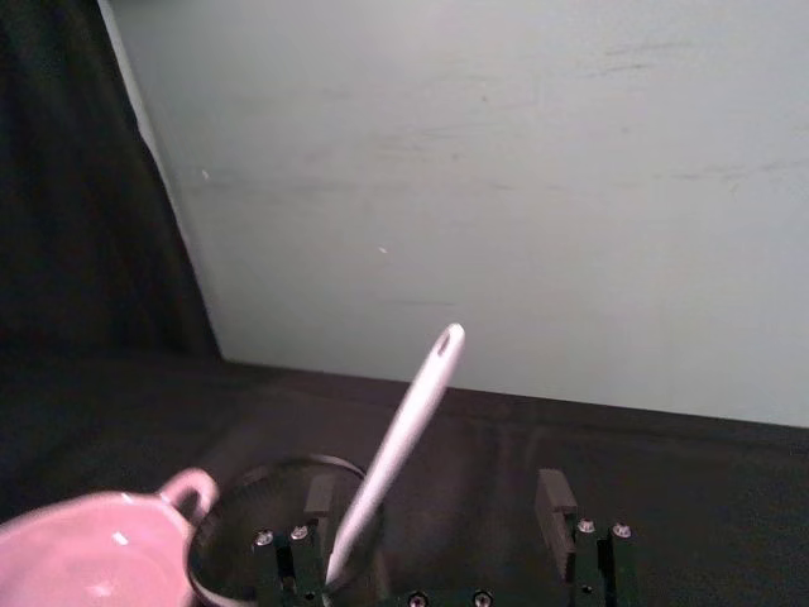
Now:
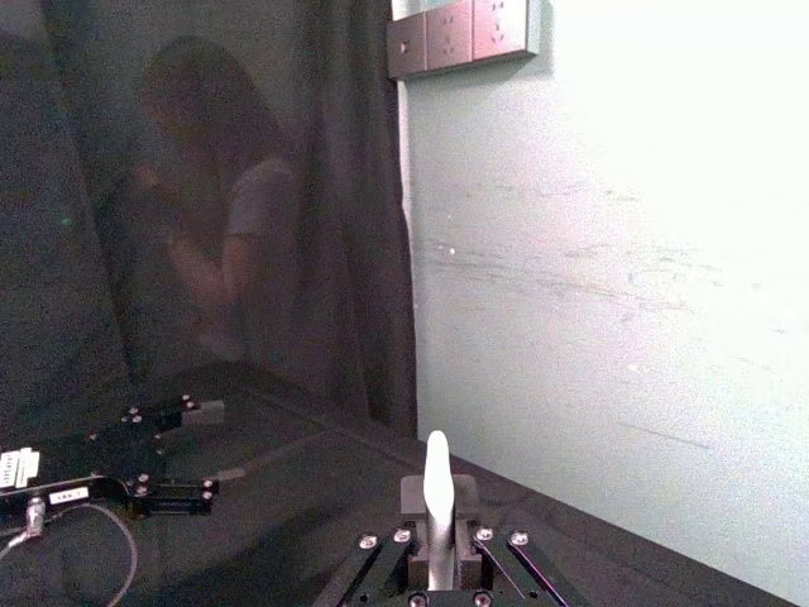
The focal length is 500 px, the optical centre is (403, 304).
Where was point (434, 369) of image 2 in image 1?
[223, 296]
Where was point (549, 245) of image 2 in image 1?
[288, 152]
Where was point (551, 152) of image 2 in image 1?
[267, 57]
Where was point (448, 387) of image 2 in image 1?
[240, 309]
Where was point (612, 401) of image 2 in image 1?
[375, 284]
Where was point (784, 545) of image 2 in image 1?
[515, 363]
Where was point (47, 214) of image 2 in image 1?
out of view
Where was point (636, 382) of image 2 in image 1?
[388, 262]
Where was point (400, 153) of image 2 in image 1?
[122, 78]
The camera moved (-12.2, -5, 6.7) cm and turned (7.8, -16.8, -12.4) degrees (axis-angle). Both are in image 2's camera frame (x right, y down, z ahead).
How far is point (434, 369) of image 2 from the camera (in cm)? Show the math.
Match in image 1: (223, 296)
Lens distortion: small
Corrected for the turn = (223, 296) rotated by (-7.8, 16.8, 12.4) degrees = (374, 342)
Parallax in x = 374 - 434 = -60 px
Pixels from centre = 374 - 403 = -29 px
Depth = (focal length * move right - pixels from centre * move ahead) / parallax = (500 * (-12.2) - (-29) * 6.7) / (-60) = (-6100 - (-194.3)) / (-60) = -5905.7 / (-60) = 98.4 cm
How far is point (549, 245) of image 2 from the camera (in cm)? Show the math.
Match in image 1: (288, 152)
Lens distortion: small
Corrected for the turn = (288, 152) rotated by (-7.8, 16.8, 12.4) degrees = (463, 221)
Parallax in x = 463 - 549 = -86 px
Pixels from centre = 463 - 403 = 60 px
Depth = (focal length * move right - pixels from centre * move ahead) / parallax = (500 * (-12.2) - 60 * 6.7) / (-86) = (-6100 - 402) / (-86) = -6502 / (-86) = 75.6 cm
